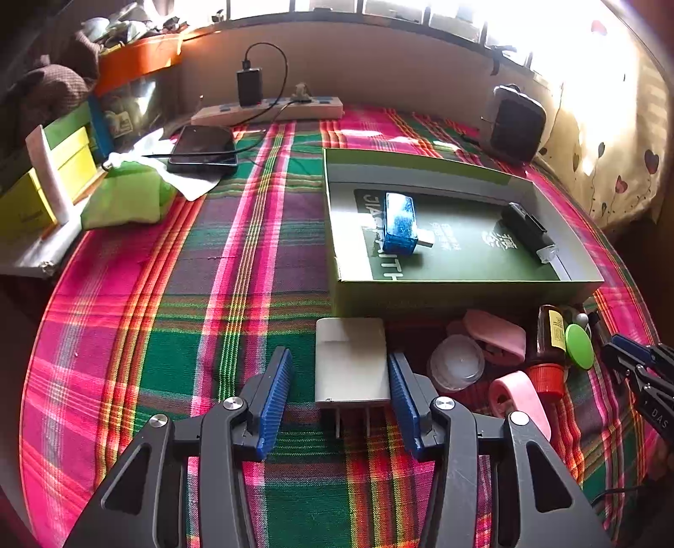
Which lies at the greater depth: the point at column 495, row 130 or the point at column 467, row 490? the point at column 495, row 130
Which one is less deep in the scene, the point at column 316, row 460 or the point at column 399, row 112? the point at column 316, row 460
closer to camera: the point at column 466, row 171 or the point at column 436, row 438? the point at column 436, row 438
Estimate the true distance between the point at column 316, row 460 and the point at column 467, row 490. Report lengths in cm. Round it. around 8 cm
